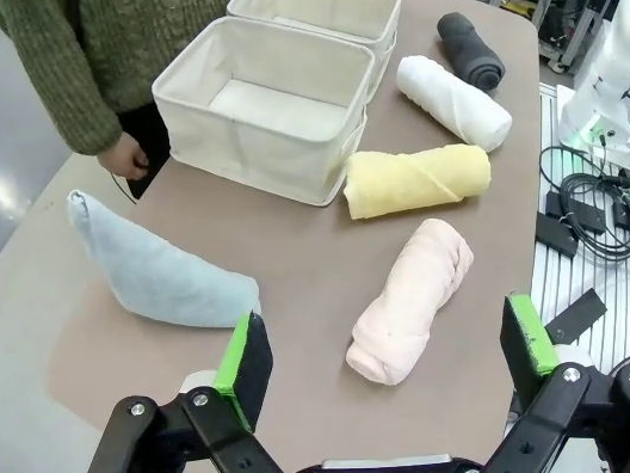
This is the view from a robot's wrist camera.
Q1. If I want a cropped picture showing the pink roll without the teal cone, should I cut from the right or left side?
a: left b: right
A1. a

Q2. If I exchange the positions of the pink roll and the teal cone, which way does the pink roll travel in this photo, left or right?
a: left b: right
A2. a

